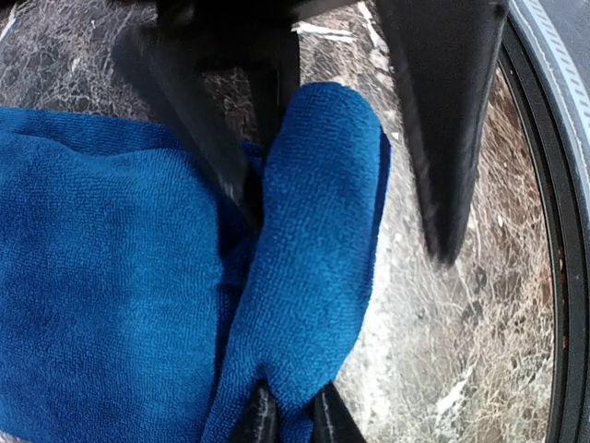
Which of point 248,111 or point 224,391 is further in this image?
point 248,111

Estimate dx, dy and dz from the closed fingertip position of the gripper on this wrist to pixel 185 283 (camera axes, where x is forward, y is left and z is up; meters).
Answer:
(0.009, 0.036, 0.034)

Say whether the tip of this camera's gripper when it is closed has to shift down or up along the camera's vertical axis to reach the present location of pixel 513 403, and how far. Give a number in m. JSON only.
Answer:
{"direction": "down", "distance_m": 0.043}

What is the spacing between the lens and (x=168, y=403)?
0.298ft

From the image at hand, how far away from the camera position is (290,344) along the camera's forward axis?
0.245ft

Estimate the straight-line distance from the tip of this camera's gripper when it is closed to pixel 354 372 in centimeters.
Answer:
3.3

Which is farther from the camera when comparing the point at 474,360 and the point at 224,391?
the point at 474,360

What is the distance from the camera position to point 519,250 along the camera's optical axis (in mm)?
136

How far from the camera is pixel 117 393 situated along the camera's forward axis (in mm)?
90

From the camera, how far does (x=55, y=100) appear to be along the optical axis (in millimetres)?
119

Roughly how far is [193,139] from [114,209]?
42 millimetres

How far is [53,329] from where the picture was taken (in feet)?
0.297

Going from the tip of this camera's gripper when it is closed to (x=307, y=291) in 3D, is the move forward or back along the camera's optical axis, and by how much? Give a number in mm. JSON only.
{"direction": "back", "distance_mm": 17}

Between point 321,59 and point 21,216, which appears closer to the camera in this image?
point 21,216

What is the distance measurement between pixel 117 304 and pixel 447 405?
5.70 inches

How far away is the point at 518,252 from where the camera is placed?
0.136 metres

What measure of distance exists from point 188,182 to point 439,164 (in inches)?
3.24

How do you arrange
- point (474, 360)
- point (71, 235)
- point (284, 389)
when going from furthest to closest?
1. point (474, 360)
2. point (71, 235)
3. point (284, 389)

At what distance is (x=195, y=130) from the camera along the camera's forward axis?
0.271ft

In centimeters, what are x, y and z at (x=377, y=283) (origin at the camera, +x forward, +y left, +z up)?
(12.2, -3.6, -2.5)

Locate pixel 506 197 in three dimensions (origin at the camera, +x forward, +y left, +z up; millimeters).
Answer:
(141, -117, 13)

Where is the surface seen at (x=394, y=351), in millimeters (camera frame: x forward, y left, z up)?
(118, -44, -53)

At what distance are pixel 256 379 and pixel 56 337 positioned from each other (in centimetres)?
7.8

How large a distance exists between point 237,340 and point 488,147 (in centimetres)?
15.6

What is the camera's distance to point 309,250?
0.076m

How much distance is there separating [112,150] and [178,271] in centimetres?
5.7

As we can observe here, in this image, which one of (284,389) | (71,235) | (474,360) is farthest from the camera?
(474,360)
